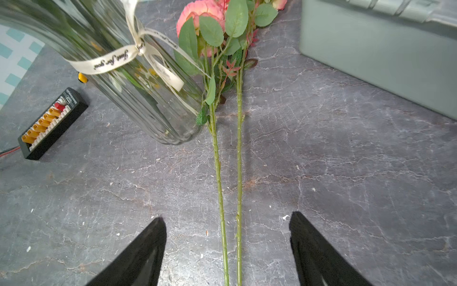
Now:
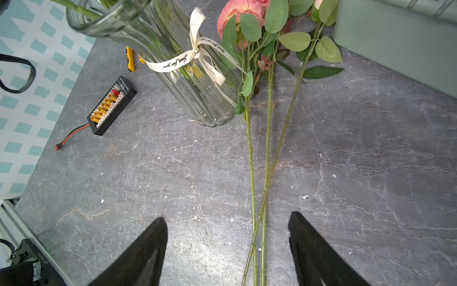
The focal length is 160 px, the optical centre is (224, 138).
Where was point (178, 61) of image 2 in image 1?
[115, 58]
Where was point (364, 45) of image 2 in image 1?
[328, 53]
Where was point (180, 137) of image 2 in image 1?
[139, 156]
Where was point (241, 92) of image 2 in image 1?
[205, 100]
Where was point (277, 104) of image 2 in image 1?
[248, 114]
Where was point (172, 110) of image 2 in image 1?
[130, 126]
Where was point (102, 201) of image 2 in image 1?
[28, 249]
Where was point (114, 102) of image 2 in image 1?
[57, 118]
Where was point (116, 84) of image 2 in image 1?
[61, 97]
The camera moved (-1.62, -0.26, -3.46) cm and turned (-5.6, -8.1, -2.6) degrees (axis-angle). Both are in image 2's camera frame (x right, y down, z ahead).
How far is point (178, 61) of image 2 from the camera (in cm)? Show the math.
Same point in image 1: (115, 58)
Lens distortion: small, but non-square pixels can throw off triangulation
Depth ≈ 16.8 cm
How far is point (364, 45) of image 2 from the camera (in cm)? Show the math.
Same point in image 1: (328, 53)
Lens distortion: small, but non-square pixels can throw off triangulation
Depth ≈ 22.3 cm
